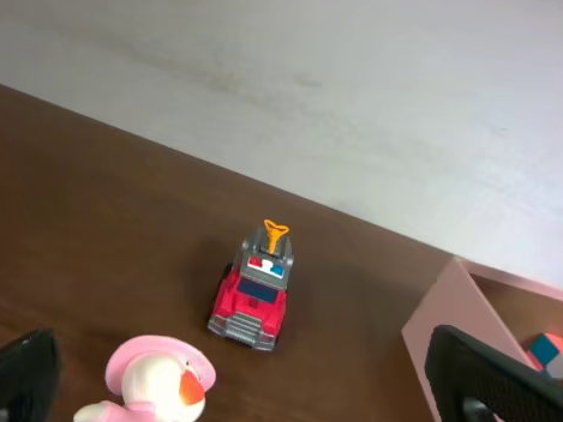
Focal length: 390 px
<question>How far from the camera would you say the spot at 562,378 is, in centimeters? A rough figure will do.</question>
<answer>38 cm</answer>
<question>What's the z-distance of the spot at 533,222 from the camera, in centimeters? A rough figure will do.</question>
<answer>62 cm</answer>
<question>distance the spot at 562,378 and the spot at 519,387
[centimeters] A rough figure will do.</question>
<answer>40 cm</answer>
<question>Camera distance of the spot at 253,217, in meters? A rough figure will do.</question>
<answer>0.53 m</answer>
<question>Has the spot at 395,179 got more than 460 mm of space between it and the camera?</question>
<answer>Yes</answer>
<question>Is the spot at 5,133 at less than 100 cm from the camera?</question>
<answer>Yes</answer>
